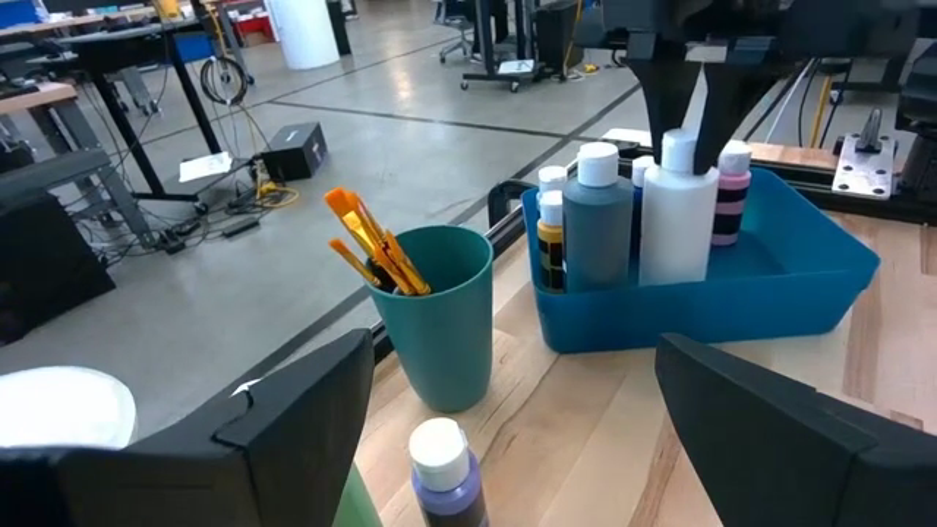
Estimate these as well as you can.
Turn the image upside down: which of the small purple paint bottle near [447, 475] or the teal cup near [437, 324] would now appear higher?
The small purple paint bottle

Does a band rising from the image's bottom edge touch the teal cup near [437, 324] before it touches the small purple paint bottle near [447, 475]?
No

